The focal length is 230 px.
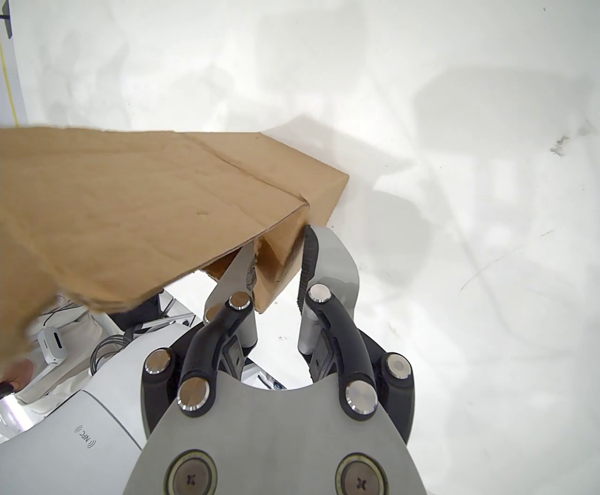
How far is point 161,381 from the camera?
66 mm

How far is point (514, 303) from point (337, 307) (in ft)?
0.461

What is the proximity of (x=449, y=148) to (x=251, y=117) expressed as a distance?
0.448ft

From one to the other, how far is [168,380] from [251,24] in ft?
0.658

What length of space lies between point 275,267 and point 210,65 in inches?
6.54

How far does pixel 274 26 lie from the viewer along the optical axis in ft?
0.451

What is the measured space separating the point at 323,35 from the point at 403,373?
0.565ft

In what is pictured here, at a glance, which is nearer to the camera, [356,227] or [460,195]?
[460,195]

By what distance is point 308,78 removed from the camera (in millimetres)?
141

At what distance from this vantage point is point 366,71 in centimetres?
12.4

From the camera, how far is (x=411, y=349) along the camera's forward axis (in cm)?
18.6

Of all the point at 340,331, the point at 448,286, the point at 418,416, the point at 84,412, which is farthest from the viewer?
the point at 84,412

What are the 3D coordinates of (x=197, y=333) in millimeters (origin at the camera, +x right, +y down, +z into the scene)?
(-32, 33, 76)

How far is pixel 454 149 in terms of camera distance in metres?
0.119

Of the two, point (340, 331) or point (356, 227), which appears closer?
point (340, 331)

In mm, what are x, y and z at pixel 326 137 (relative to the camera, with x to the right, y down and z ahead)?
(24, -67, 151)

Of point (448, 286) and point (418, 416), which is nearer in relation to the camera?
point (448, 286)

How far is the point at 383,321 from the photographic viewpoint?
0.621 feet

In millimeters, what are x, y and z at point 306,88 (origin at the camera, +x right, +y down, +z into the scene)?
(11, -96, 144)

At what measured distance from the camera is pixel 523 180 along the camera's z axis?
10.9 centimetres

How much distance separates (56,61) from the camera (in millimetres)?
272

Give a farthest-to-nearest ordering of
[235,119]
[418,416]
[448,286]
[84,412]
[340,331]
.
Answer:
[84,412] > [418,416] > [235,119] > [448,286] > [340,331]

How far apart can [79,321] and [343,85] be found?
132.5 cm
